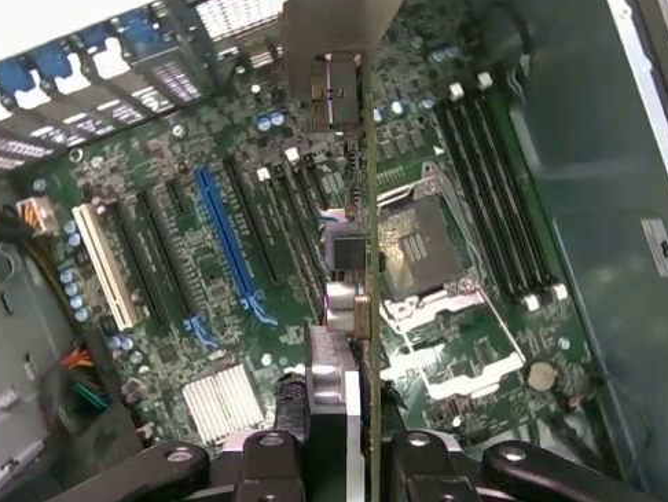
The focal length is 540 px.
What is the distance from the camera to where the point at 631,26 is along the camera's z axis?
219mm

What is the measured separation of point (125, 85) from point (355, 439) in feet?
0.76

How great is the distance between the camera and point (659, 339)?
0.29 meters

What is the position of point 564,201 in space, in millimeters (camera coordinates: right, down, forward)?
(144, -31, 343)

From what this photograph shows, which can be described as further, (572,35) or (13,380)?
(13,380)

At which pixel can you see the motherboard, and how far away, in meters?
(282,351), 0.367 meters

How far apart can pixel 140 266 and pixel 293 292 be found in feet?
0.33

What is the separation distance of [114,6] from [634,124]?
0.22 m

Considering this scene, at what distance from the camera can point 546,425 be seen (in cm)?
39.5

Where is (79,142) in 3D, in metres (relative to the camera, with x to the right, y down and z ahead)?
(-0.166, -0.071, 0.341)

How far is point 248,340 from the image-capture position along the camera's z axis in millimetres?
365

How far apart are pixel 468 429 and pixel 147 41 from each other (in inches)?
12.34

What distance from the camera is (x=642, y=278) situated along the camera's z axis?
0.28 meters

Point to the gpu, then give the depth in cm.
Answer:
(369, 312), 12.5 cm

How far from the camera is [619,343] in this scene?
0.34m

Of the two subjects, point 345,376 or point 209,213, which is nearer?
point 345,376

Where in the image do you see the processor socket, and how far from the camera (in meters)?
(419,242), 0.367 meters

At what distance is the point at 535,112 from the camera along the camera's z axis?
0.34 meters

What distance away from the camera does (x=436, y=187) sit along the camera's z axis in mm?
364

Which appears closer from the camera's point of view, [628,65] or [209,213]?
[628,65]
